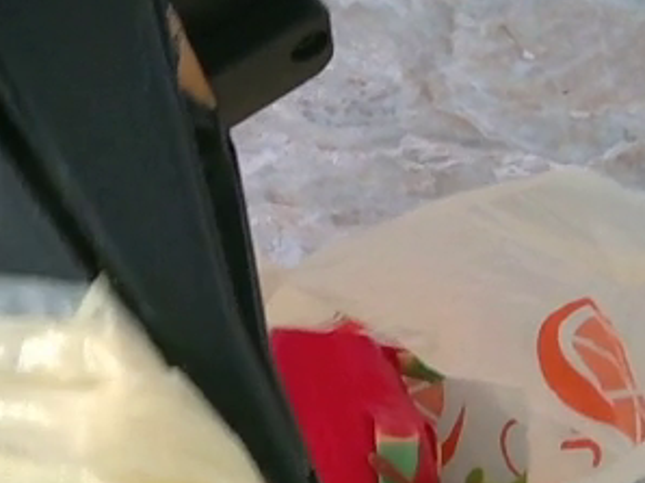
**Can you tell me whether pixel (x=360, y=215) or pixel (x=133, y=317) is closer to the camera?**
pixel (x=133, y=317)

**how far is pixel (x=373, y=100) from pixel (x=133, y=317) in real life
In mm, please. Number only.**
440

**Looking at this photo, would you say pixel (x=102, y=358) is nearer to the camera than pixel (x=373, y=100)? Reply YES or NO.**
YES

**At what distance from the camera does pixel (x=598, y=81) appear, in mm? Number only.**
501

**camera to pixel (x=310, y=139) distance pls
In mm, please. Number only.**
511

